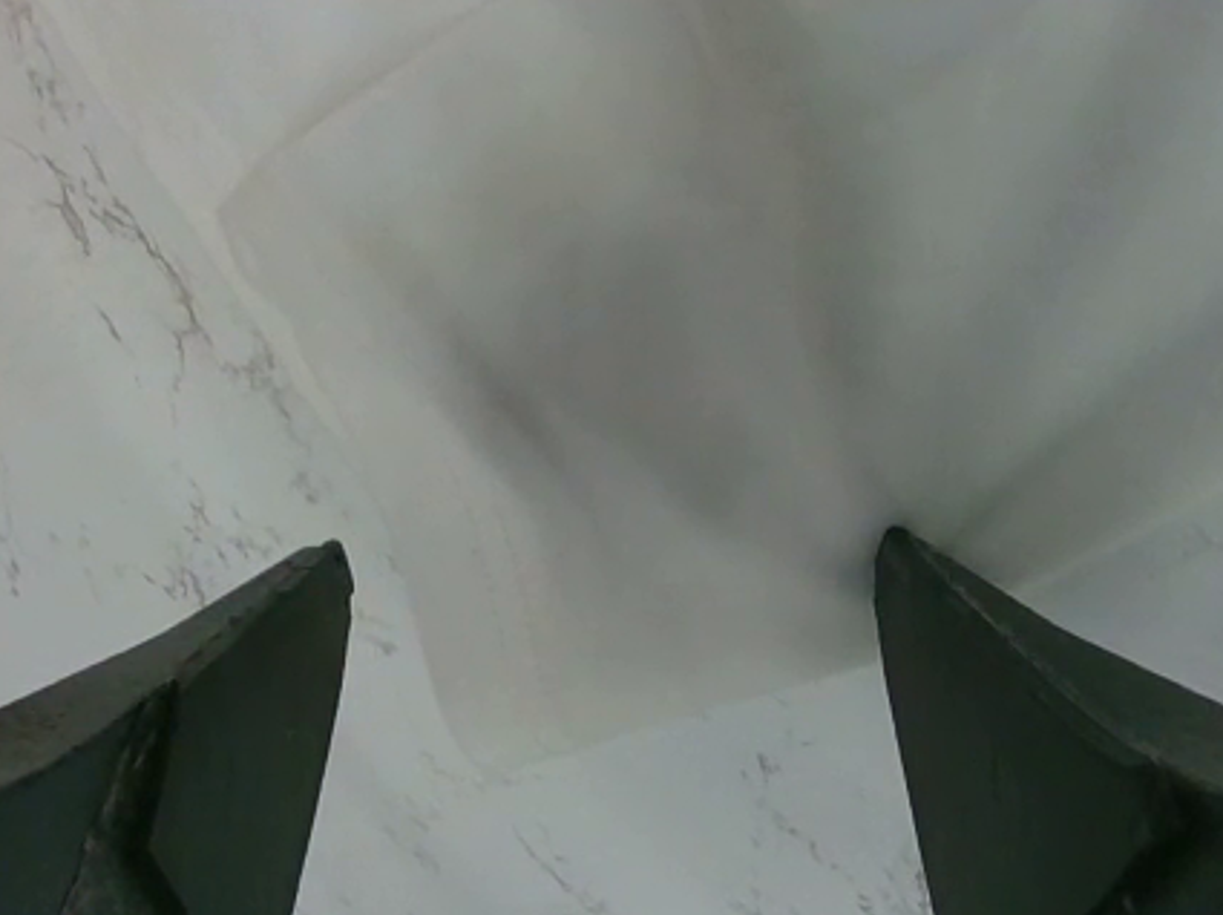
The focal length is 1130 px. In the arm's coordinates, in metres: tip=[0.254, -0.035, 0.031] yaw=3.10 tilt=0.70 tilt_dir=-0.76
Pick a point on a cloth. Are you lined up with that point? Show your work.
Cloth: at (738, 151)
Where the gripper would land if lowered vertically: (692, 501)
Offset right in the image ~ 0.006 m
Offset up in the image ~ 0.052 m
Image right, in the arm's axes = (cos(yaw), sin(yaw)) = (cos(3.10), sin(3.10)) = (-0.999, 0.042)
Image up, in the arm's axes = (-sin(yaw), cos(yaw)) = (-0.042, -0.999)
Move = offset right * image right + offset up * image up = 0.006 * (-0.999, 0.042) + 0.052 * (-0.042, -0.999) = (-0.008, -0.052) m
Target = tip + move = (0.254, -0.035) + (-0.008, -0.052) = (0.246, -0.087) m
Length of the move = sqrt((-0.008)**2 + (-0.052)**2) = 0.053 m
Lined up (within 0.02 m)? 0.053 >= 0.02, so no
